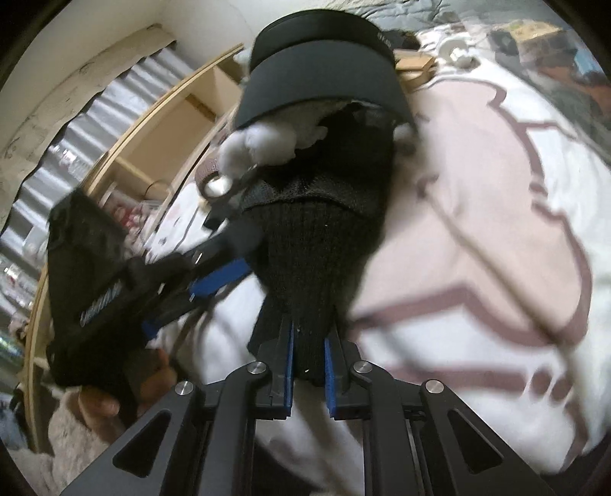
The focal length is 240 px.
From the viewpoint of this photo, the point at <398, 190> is 0.138 meters away.
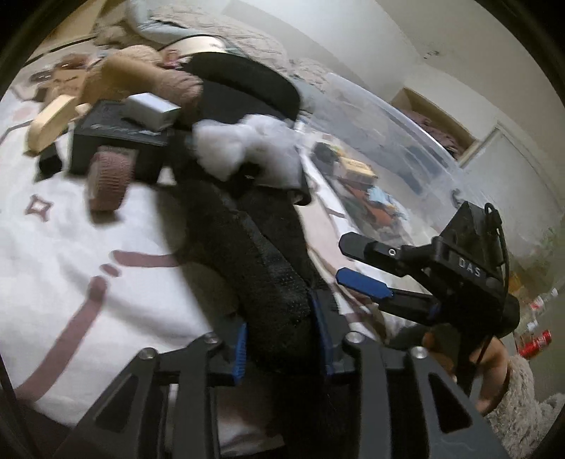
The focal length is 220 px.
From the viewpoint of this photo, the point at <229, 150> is 0.119 meters away.
